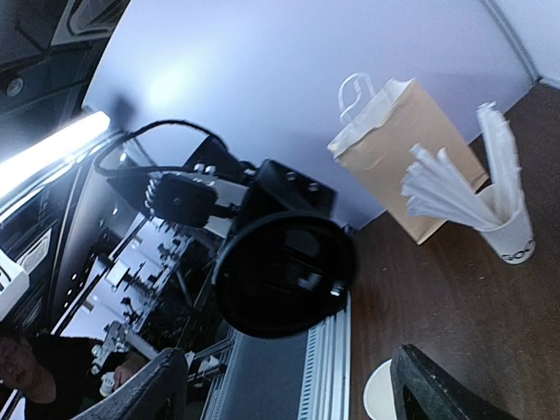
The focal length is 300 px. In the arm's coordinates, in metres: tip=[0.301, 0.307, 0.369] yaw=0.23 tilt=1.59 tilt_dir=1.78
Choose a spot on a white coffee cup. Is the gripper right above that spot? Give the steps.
White coffee cup: pixel (512, 241)
Where the gripper would land: below the image
Gap right in the image ≈ 0.162 m
Gap up in the image ≈ 0.223 m
Image right, in the arm's axes = (cos(yaw), sin(yaw)) = (cos(0.23), sin(0.23)) = (0.974, 0.228)
Image up, in the arm's axes = (-sin(yaw), cos(yaw)) = (-0.228, 0.974)
Move = gap right · image right + gap up · image up = 0.162 · (0.974, 0.228) + 0.223 · (-0.228, 0.974) = (0.107, 0.254) m
New position = tip + move = (0.301, 0.307) + (0.107, 0.254) = (0.408, 0.561) m
Distance to move = √(0.107² + 0.254²) = 0.276 m
Lined up (within 0.02 m)? 0.276 ≥ 0.02, so no
